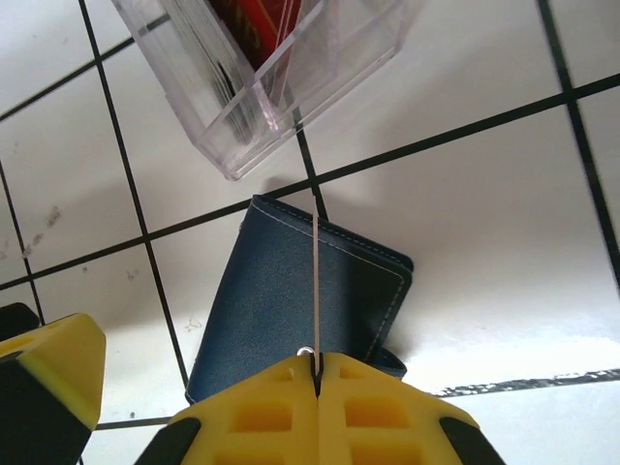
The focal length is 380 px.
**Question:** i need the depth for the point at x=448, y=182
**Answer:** Approx. 14.9 centimetres

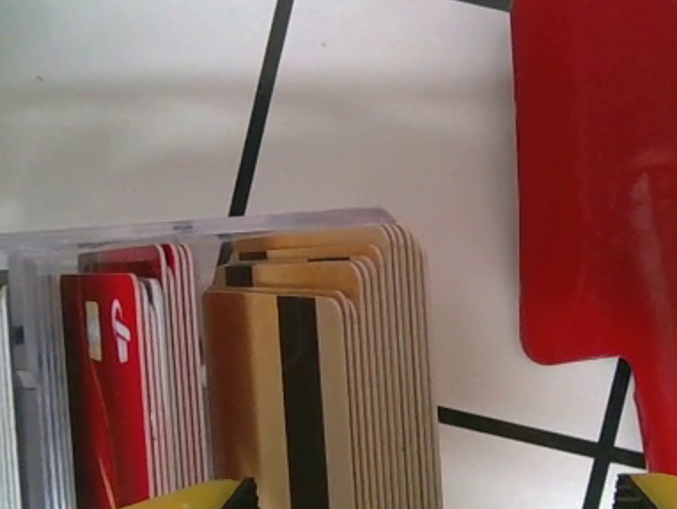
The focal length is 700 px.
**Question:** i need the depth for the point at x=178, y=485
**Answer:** Approx. 11.2 centimetres

